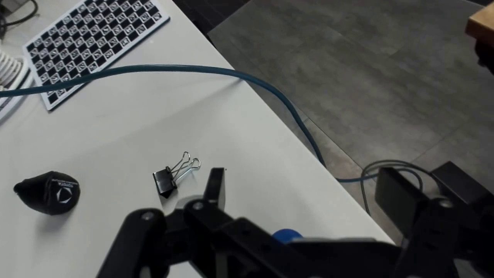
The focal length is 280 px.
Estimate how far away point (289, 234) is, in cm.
19.0
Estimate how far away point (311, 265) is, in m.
0.075
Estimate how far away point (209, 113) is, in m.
0.381
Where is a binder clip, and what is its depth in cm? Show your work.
Pixel: (167, 177)
Opposite edges: (157, 188), (190, 157)
Span in pixels = sqrt((190 - 157)**2 + (188 - 157)**2) = 45 px
Real span ~ 5.3 cm
Depth = focal length * real span / span in pixels = 280 * 5.3 / 45 = 33.0 cm
